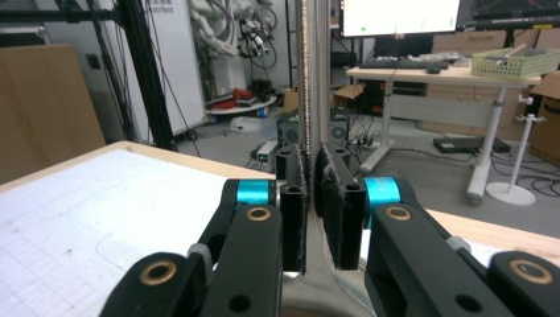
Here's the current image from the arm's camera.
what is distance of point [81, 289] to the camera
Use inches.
Roughly 12.4 in from the viewpoint.

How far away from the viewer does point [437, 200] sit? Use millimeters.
Roughly 1534 mm.

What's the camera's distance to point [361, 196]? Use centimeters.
I'd estimate 7.8 cm.

